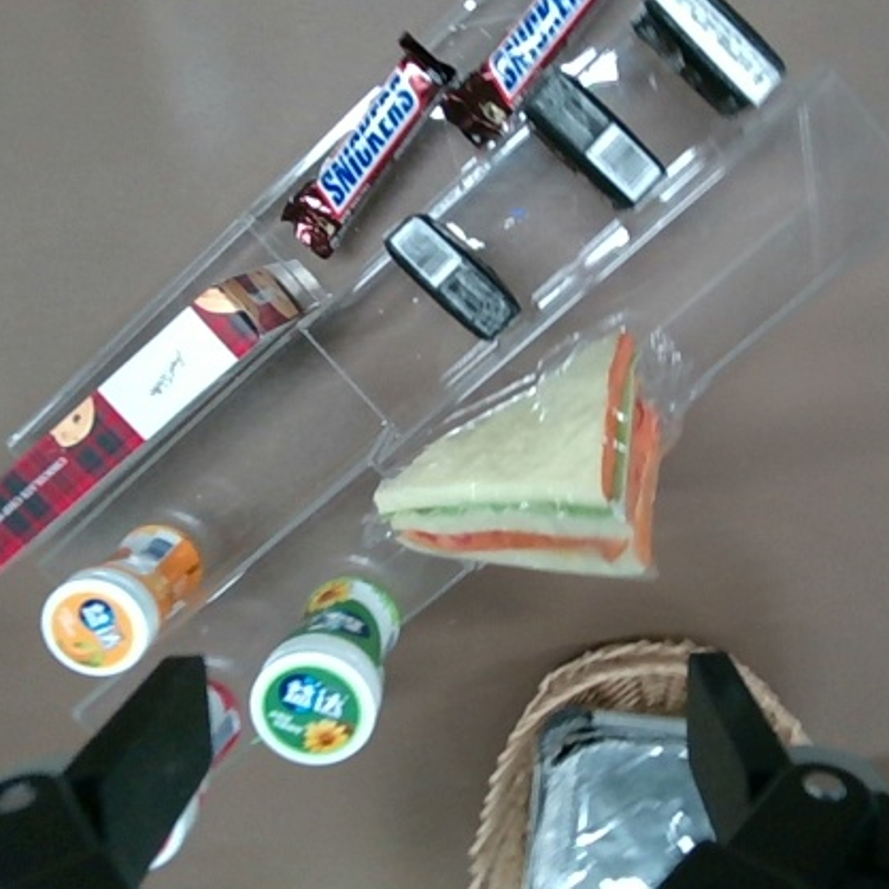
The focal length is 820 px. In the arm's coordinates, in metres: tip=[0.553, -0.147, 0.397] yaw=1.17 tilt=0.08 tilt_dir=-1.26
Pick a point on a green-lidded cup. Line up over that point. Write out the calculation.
Green-lidded cup: pixel (320, 694)
Going straight down, the gripper lands at: (518, 407)
Offset right in the picture ≈ -0.087 m
Offset up in the picture ≈ -0.116 m
Picture right, in the arm's axes = (cos(yaw), sin(yaw)) = (cos(1.17), sin(1.17)) = (0.390, 0.921)
Picture up, in the arm's axes = (-sin(yaw), cos(yaw)) = (-0.921, 0.390)
Move = offset right · picture right + offset up · picture up = -0.087 · (0.390, 0.921) + (-0.116) · (-0.921, 0.390) = (0.073, -0.125) m
Goal = tip + move = (0.553, -0.147) + (0.073, -0.125) = (0.626, -0.272) m
Distance to move = √(0.073² + (-0.125)²) = 0.145 m
Lined up before moving (within 0.02 m)? 0.145 ≥ 0.02, so no
